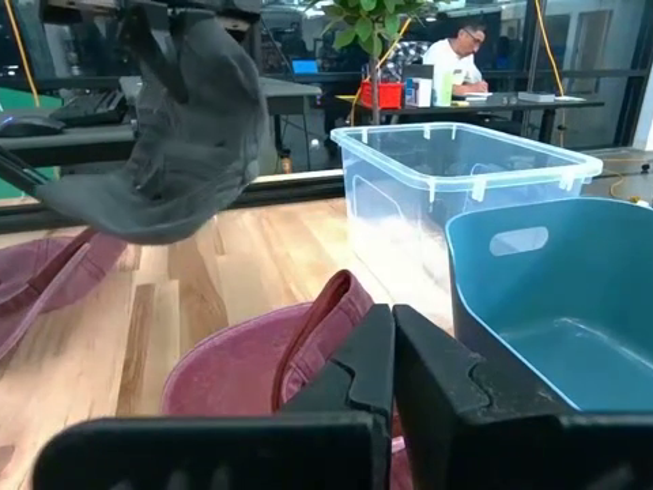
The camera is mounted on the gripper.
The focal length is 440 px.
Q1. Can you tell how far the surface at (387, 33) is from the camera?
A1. 55.3 cm

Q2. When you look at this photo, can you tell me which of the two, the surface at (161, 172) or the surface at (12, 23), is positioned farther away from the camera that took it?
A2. the surface at (12, 23)

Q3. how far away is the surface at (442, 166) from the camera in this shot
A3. 57.5 cm

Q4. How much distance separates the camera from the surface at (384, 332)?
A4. 8.7 cm

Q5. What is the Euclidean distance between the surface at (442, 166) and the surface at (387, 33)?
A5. 18.1 cm

